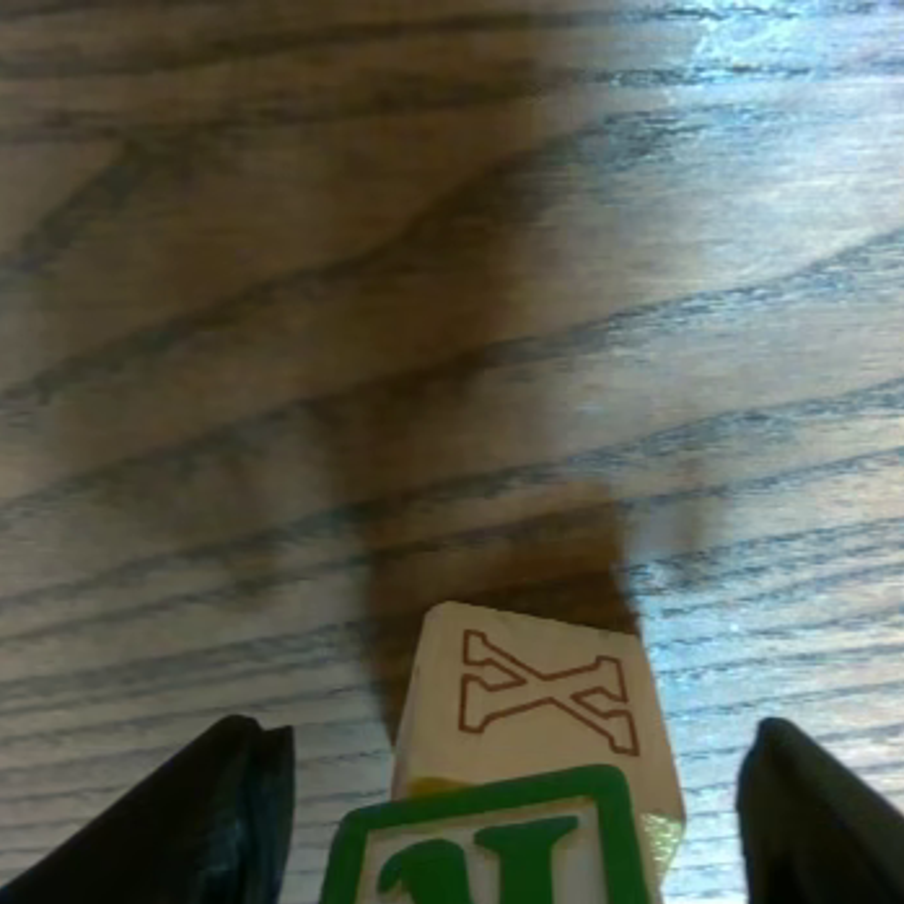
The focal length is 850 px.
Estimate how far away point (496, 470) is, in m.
0.10
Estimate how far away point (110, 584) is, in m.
0.11
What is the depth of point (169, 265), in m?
0.09
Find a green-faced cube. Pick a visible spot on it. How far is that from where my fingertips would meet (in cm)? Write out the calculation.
Where the fingertips would meet: pixel (479, 765), depth ≈ 9.5 cm
Green-faced cube: pixel (503, 856), depth ≈ 7.5 cm
Ahead = object depth - fingertip depth = 7.5 - 9.5 = -2.0 cm
Right of the fingertips ≈ 0.2 cm
Down from the fingertips ≈ 0.1 cm
Total distance = √(ahead² + right² + down²) = √((-2.0)² + 0.2² + 0.1²) = 2.0 cm
